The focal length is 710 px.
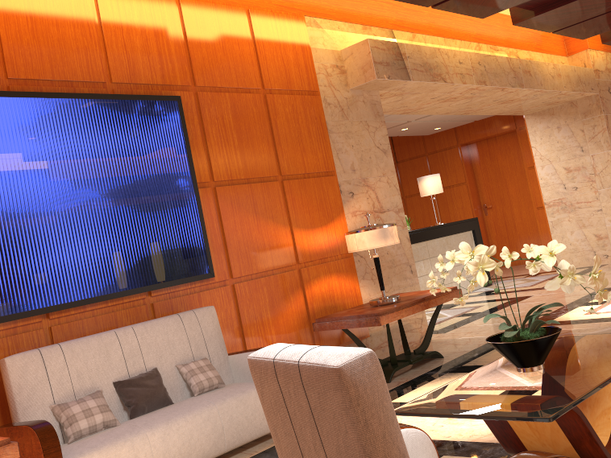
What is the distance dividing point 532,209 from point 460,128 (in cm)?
220

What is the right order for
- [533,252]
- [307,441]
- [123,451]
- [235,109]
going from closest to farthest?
[307,441], [533,252], [123,451], [235,109]

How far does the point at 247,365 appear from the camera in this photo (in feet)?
16.6

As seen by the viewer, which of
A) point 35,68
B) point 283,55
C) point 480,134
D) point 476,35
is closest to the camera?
point 35,68

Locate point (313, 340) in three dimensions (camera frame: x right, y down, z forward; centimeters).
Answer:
(7, 98, 633)

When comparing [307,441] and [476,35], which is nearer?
[307,441]

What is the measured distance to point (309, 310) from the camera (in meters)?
6.33

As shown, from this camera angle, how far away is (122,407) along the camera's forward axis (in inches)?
176

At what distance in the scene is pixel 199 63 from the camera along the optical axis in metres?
5.85

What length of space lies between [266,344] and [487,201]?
10180 mm

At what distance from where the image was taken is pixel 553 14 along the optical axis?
820cm

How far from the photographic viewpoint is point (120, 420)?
443 centimetres

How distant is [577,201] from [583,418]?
9.94m

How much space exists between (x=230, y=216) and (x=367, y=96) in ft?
8.32

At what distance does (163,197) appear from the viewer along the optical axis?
5299 millimetres

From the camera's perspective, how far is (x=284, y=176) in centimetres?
641

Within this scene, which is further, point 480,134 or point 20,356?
point 480,134

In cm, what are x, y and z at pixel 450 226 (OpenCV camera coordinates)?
(226, -4, 1125)

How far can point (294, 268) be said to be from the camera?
249 inches

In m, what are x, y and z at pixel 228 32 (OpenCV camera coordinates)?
(-0.67, -1.72, 6.16)

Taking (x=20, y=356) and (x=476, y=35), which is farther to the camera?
(x=476, y=35)

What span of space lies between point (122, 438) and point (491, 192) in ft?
39.9

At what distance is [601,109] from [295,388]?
11.2m
